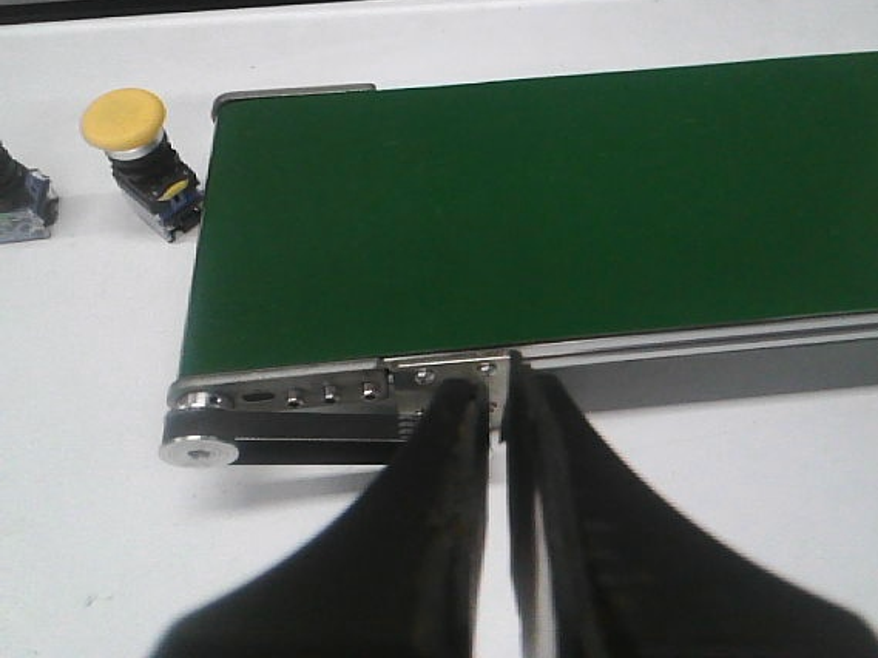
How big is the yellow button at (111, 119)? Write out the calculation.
True size ≈ 3.8 cm
Edge pixels: (82, 119), (164, 119)
Size in pixels = 164 - 82 = 82 px
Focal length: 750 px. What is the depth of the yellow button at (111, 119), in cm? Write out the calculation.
Distance = focal length · true size / size in pixels = 750 · 3.8 / 82 = 34.8 cm
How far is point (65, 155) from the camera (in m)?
0.448
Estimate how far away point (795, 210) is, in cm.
33.5
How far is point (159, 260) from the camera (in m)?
0.404
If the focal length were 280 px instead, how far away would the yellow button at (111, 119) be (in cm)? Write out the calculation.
Distance = focal length · true size / size in pixels = 280 · 3.8 / 82 = 13.0 cm
